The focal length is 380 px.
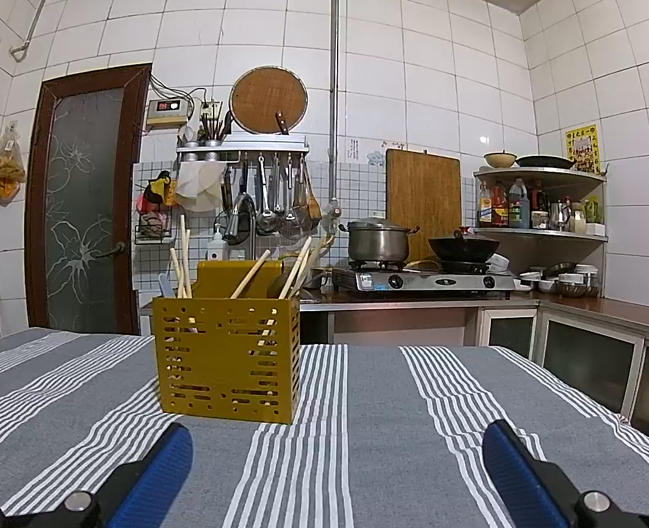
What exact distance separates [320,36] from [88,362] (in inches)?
74.16

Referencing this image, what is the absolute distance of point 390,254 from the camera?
1.438 metres

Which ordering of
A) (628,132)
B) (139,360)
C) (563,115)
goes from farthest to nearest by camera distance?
(563,115), (628,132), (139,360)

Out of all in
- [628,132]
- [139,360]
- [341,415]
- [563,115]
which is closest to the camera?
[341,415]

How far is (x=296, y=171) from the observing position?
1696mm

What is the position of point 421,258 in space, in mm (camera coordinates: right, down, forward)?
(491, -33, 1872)

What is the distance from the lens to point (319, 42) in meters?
1.750

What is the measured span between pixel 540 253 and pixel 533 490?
2322mm

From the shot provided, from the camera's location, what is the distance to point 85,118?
60.05 inches

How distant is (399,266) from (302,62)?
1154 millimetres

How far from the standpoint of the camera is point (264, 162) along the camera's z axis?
64.37 inches

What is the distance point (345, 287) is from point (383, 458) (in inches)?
45.79

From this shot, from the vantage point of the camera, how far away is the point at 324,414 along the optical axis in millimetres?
378

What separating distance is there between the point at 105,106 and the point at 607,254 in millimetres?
2660

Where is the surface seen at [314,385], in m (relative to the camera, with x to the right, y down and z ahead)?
(-0.013, 0.155, 0.464)

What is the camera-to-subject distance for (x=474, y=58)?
1.960 metres

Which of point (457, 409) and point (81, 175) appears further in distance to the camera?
point (81, 175)

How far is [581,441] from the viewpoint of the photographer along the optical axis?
26.3 cm

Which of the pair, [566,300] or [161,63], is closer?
[566,300]

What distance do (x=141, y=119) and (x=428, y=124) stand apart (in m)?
1.467

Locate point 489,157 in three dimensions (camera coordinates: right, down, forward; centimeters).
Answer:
(87.5, -59.6, 183.3)

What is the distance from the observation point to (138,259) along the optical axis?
161.0cm

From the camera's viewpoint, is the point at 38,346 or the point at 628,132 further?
the point at 628,132
